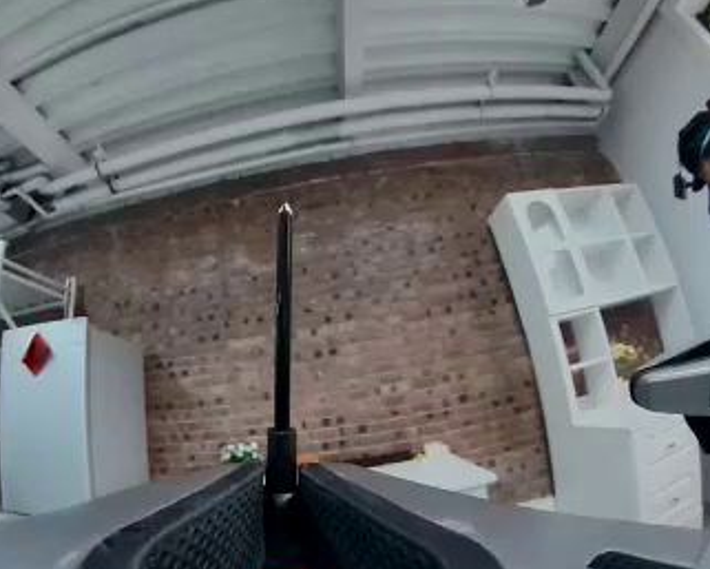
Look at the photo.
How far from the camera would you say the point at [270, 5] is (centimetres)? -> around 139.3 centimetres
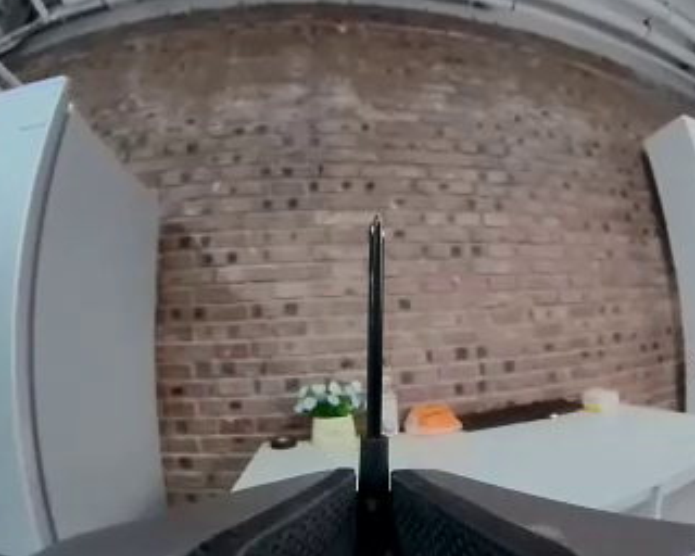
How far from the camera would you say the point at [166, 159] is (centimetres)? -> around 108.0 centimetres
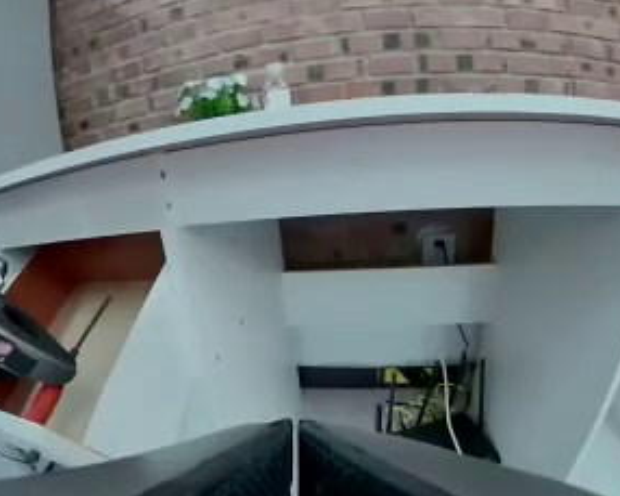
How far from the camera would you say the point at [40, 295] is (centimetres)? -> around 42.3 centimetres
